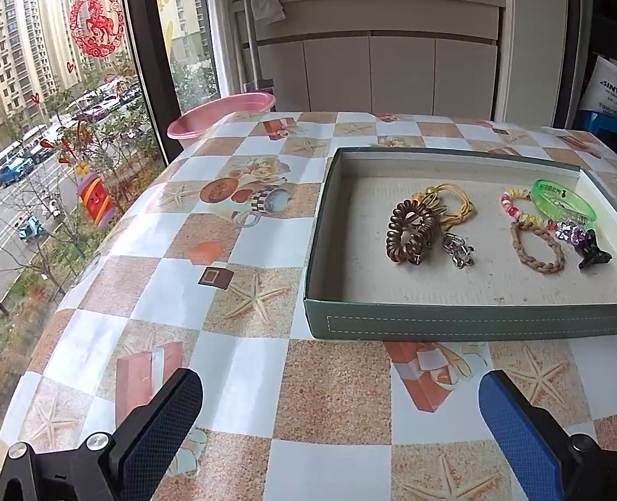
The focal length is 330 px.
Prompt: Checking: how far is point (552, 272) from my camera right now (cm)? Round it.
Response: 21 cm.

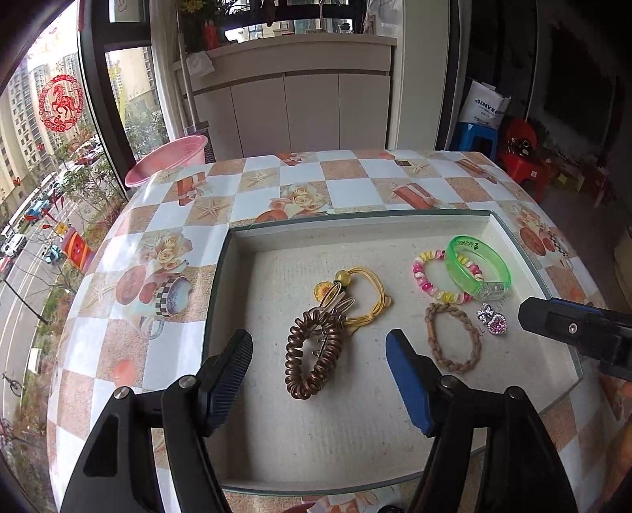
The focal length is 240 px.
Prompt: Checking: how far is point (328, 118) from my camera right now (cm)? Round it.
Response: 119 cm.

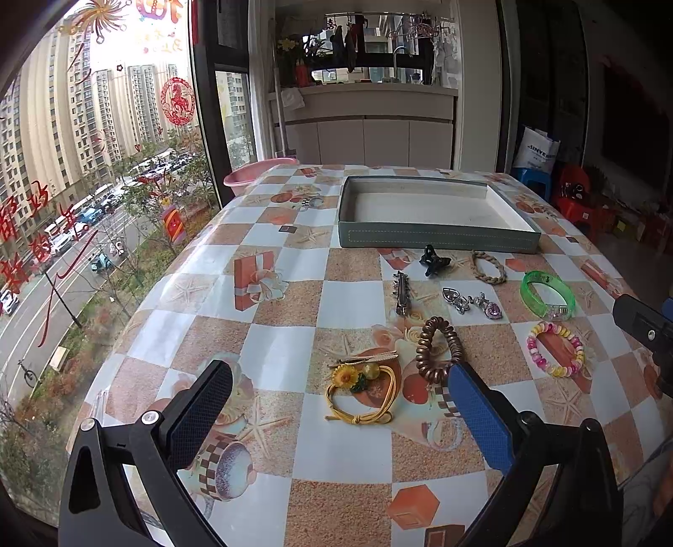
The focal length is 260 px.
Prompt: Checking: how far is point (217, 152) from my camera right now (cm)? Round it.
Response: 110 cm.

